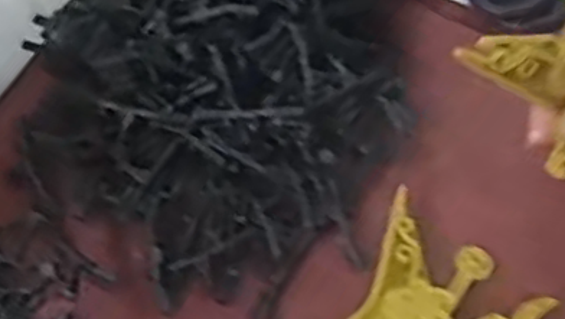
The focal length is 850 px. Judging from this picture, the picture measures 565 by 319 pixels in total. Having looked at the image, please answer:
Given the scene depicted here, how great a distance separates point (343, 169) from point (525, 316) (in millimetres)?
96

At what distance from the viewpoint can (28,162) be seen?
36.4cm

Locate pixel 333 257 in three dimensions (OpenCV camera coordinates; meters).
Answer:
(0.021, 0.041, 0.361)

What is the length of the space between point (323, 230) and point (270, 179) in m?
0.031

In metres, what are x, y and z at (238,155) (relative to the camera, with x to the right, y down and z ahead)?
(-0.019, -0.002, 0.368)

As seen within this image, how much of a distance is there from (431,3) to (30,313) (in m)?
0.237

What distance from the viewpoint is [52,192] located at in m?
0.364

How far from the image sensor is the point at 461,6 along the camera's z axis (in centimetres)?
42.8

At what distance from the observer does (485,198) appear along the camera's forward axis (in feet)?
1.259

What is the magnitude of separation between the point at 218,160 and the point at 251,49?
0.168 ft

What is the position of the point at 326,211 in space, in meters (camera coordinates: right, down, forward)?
(0.018, 0.022, 0.364)

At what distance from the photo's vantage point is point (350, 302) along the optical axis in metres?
0.358

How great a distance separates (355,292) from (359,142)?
0.066 metres

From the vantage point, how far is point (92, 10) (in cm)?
38.2

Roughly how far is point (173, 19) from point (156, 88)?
0.031m

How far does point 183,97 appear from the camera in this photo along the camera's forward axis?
376mm

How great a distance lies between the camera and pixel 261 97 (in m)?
0.384

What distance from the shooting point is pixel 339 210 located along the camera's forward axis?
1.198 feet
